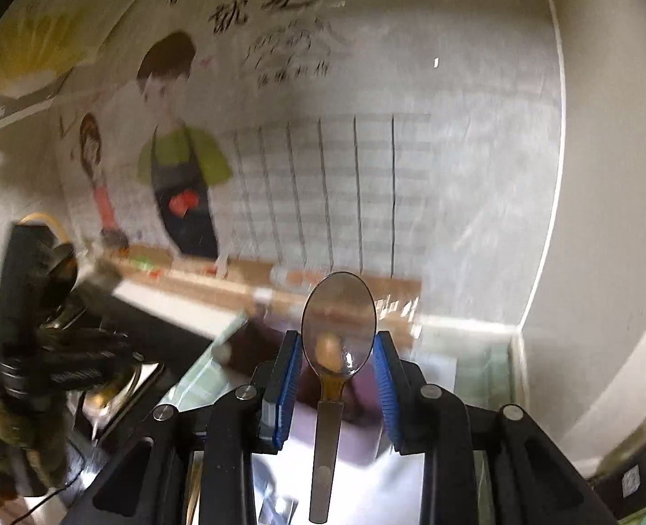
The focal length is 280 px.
> Is the translucent brownish spoon at 337,323 less than 6 cm away from where the picture was taken?
no
> Estimate, in the real 3D scene, the distance from the translucent brownish spoon at 337,323 to pixel 416,330. Round it.
26 cm
> what depth is pixel 262,378 at
Round it.
9 cm
> What's the z-distance of pixel 324,428 from the camera? Round it.
11 cm
> Depth comparison between pixel 323,253 and pixel 453,110: which is farther?
pixel 323,253
